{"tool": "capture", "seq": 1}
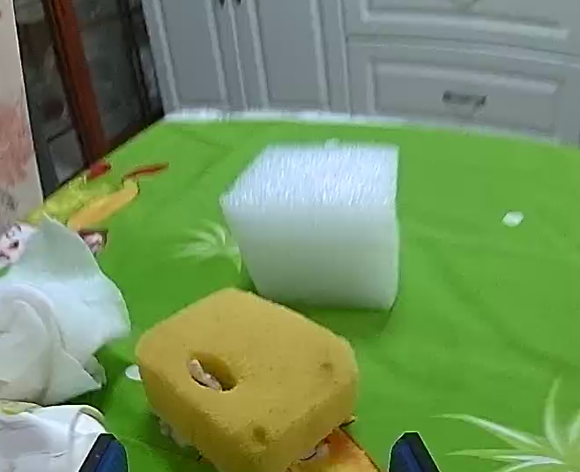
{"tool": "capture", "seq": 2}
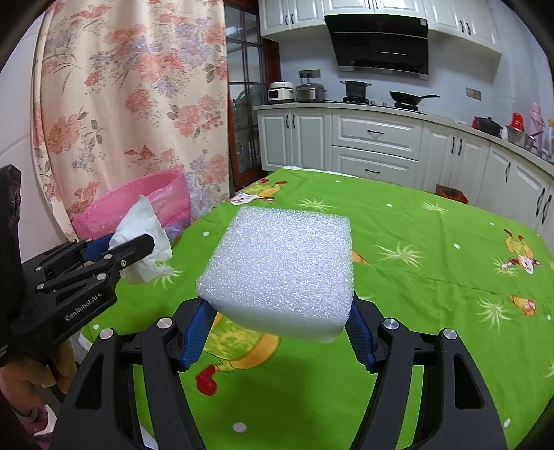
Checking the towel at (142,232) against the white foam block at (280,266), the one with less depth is the white foam block.
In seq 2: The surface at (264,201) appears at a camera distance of 41.9 cm.
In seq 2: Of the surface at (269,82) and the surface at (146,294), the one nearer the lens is the surface at (146,294).
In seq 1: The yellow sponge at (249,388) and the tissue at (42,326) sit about 7.3 cm from each other.
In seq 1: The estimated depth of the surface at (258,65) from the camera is 178.6 cm.
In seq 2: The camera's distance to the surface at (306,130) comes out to 171.2 cm.
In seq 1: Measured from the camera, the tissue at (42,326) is 16.6 cm away.
